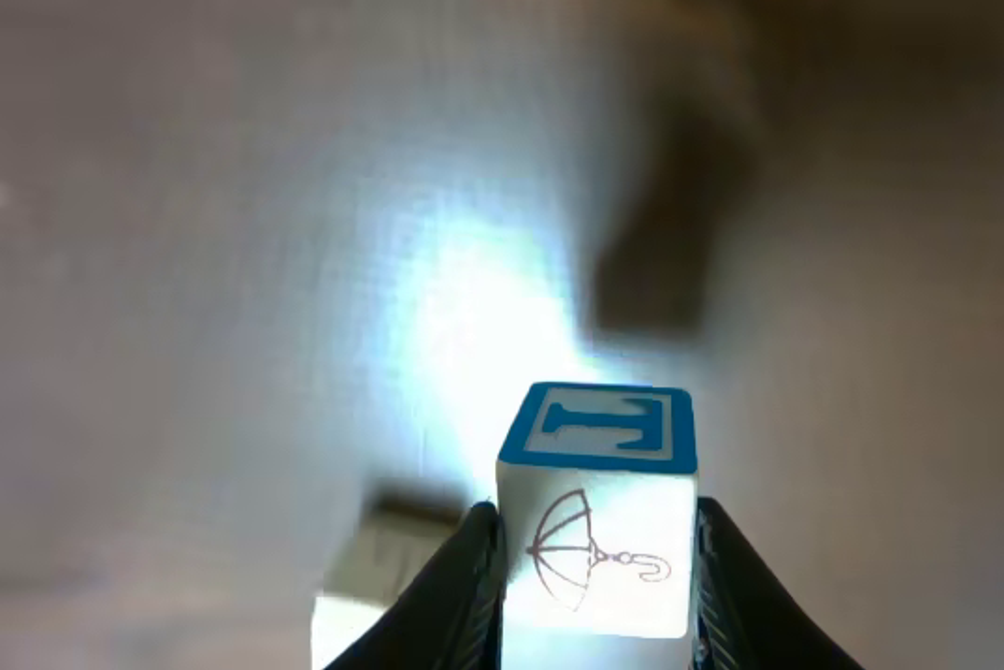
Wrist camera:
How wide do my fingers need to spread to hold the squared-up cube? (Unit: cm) The squared-up cube: about 2.8 cm.
